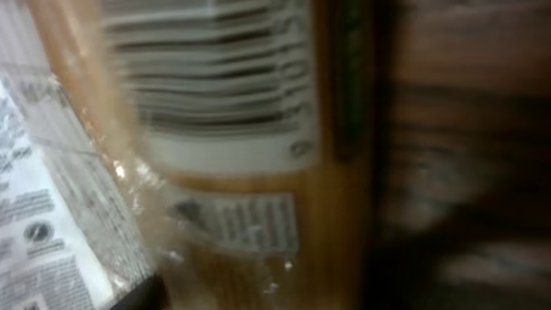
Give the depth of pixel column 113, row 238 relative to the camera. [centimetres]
About 9.6 centimeters.
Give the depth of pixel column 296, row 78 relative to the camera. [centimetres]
About 4.8 centimeters.
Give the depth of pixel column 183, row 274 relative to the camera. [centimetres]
About 7.0 centimeters.
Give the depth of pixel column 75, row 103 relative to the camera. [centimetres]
About 6.3 centimeters.
